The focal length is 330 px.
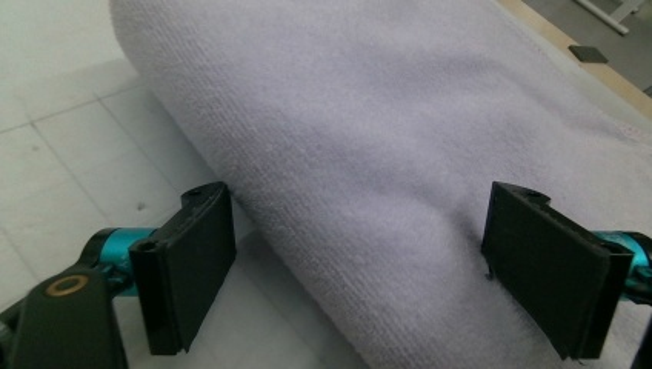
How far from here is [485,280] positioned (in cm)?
8.9

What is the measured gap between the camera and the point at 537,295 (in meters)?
0.075

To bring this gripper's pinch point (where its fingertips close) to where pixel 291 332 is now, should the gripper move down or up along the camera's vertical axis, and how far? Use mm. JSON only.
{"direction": "down", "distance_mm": 35}

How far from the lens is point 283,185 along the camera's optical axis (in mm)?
79

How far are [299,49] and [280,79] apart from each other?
1.5cm

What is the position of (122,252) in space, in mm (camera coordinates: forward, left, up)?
(66, 41, -14)

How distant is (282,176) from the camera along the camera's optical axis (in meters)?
0.079

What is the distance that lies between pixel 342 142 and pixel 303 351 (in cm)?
5.9

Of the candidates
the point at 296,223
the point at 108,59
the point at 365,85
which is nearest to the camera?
the point at 296,223

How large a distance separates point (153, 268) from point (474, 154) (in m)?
0.100

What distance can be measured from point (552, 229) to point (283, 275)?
7.2 cm

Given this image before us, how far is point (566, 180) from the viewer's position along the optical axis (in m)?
0.131

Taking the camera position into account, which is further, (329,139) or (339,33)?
(339,33)

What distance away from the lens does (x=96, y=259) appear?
66mm

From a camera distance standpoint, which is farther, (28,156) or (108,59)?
(108,59)

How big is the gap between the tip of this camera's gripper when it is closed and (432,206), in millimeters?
28

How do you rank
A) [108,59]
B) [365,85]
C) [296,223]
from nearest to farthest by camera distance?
[296,223]
[365,85]
[108,59]

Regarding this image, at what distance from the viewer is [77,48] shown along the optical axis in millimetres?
122

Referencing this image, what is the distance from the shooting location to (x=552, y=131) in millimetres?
147

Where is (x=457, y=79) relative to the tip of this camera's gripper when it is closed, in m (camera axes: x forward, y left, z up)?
(0.020, -0.043, 0.050)

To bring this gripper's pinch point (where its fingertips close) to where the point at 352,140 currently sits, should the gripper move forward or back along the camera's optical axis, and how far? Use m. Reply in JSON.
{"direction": "back", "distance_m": 0.025}

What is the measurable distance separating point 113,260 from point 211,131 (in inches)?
1.40

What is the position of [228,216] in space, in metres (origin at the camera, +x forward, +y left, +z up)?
(0.086, 0.025, -0.008)

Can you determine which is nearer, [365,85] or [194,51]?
[194,51]

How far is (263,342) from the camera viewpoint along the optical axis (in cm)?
9.2

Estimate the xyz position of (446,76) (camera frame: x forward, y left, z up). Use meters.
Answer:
(0.131, -0.047, 0.043)
